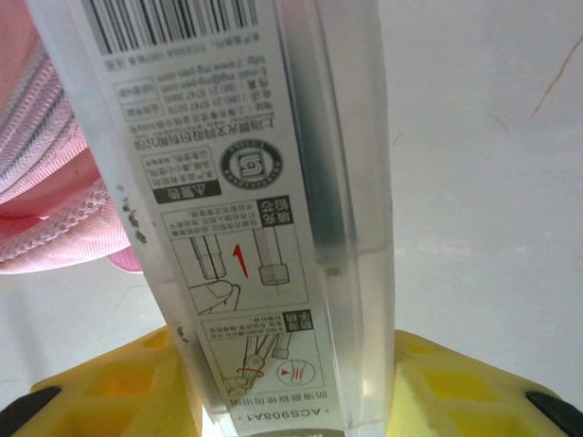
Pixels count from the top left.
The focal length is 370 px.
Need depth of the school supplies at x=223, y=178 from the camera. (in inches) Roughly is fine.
2 inches

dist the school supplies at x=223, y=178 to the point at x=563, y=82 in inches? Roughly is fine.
5 inches

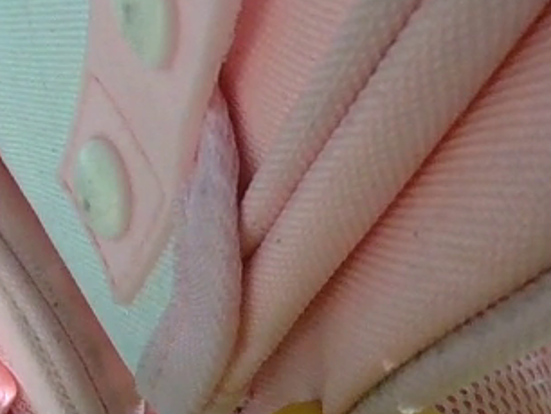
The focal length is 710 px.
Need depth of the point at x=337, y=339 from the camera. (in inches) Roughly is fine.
3 inches

